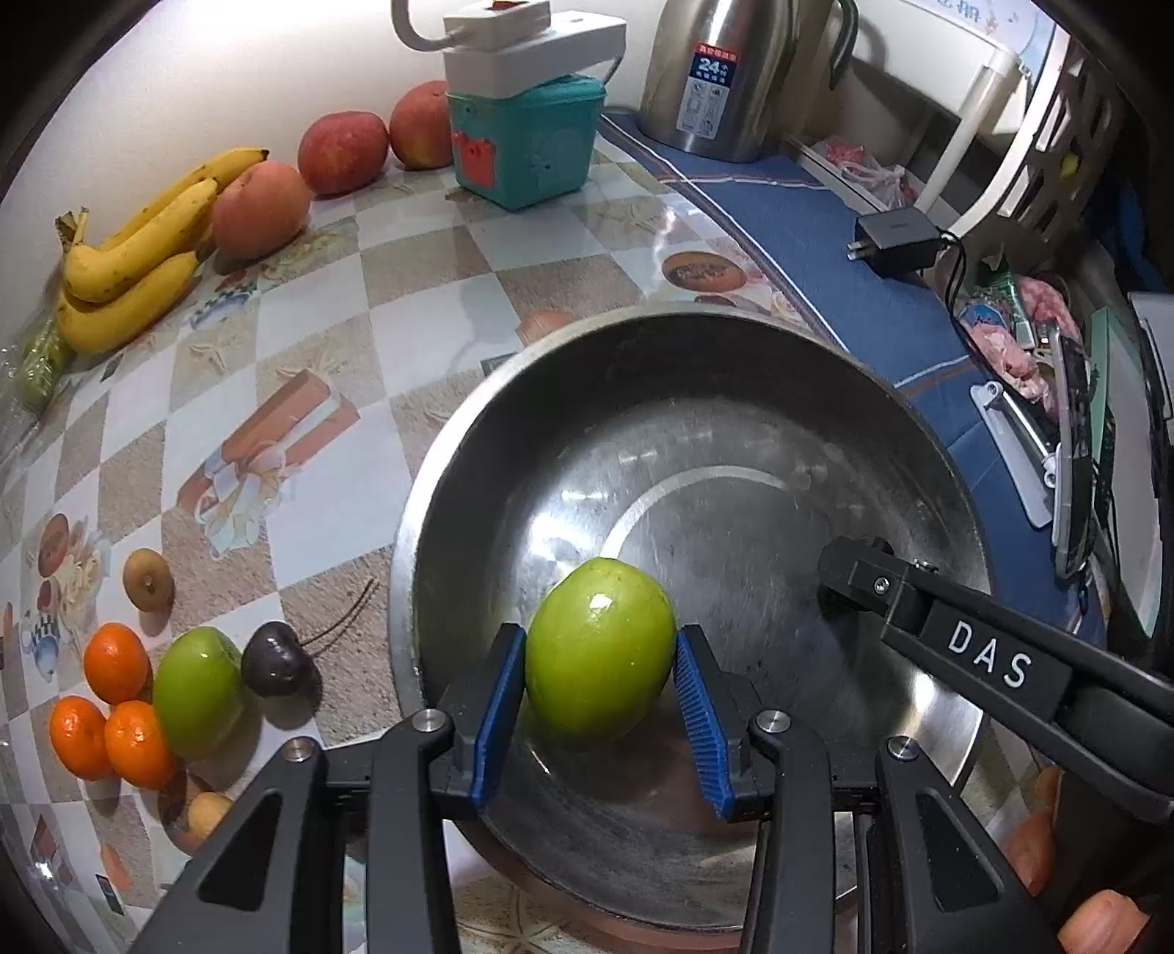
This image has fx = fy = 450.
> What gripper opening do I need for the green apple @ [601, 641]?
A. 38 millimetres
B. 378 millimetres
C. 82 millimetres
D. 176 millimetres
A
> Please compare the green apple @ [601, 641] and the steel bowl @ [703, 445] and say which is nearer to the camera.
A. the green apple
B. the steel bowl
A
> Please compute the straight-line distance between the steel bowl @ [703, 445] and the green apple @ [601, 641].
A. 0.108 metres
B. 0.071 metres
A
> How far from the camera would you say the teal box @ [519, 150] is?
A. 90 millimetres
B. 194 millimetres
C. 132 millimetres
B
